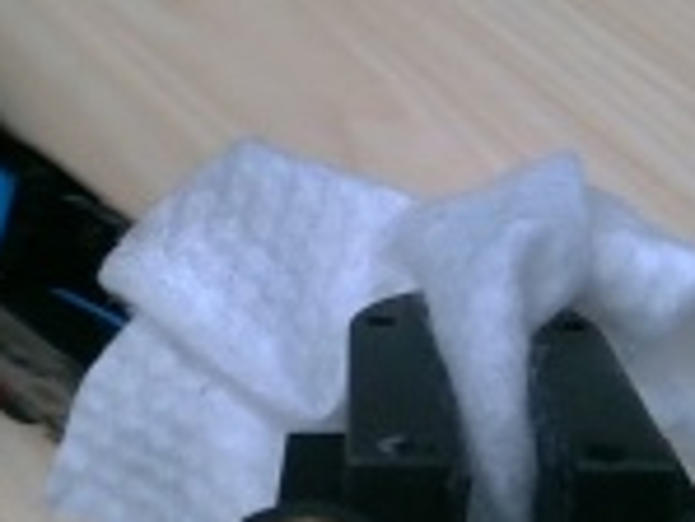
[request] For point (146, 193) and point (226, 375), which is farther from the camera?
[A] point (146, 193)
[B] point (226, 375)
[reply] [A]
[request] What's the depth of the white wipe at (263, 305) in this frame?
[A] 118mm
[B] 302mm
[C] 484mm
[D] 188mm
[reply] [A]
[request] how far away is point (11, 389) from the camera in this shot
[A] 251mm
[B] 174mm
[C] 120mm
[D] 363mm
[reply] [B]
[request] Which is farther away in this picture, point (230, 505) or point (104, 86)?
[A] point (104, 86)
[B] point (230, 505)
[reply] [A]
[request] Say which is nearer to the lens: point (683, 58) or point (650, 496).
[A] point (650, 496)
[B] point (683, 58)
[reply] [A]
[request] Let me check the distance from the white wipe at (263, 305) to point (104, 86).
[A] 154mm
[B] 74mm
[reply] [A]
[request] Find the real distance, not the image one, between point (146, 193) and point (683, 58).
[A] 132mm
[B] 69mm
[reply] [A]
